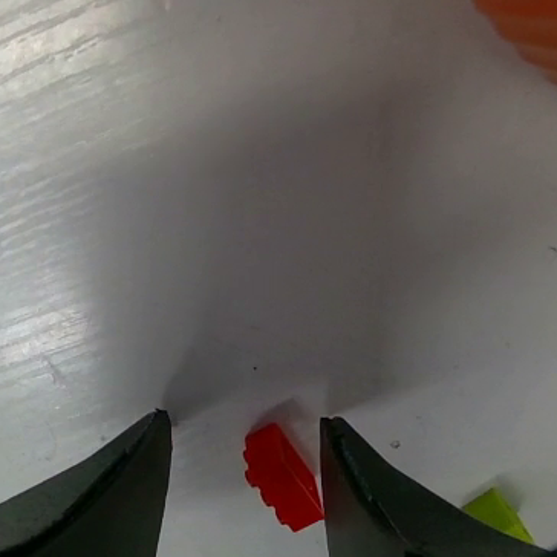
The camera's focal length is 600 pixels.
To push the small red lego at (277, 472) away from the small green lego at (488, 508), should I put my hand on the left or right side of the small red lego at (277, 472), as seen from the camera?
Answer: right
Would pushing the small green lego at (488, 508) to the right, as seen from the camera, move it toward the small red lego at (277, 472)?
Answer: no
